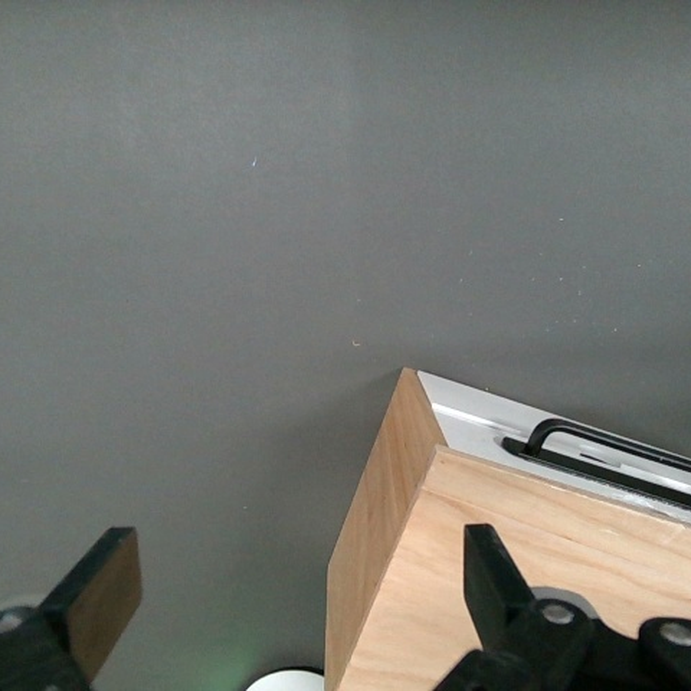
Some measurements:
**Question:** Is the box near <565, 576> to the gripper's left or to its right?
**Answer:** Right.

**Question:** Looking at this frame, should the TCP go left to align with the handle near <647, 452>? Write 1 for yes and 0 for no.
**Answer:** 0

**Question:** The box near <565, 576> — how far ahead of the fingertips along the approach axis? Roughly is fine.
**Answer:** 23 centimetres.

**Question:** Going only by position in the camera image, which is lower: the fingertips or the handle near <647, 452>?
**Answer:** The fingertips.

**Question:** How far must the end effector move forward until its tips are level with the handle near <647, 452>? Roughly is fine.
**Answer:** 26 centimetres.

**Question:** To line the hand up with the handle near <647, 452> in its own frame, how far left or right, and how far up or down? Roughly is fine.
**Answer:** Right: 25 centimetres, then down: 4 centimetres.

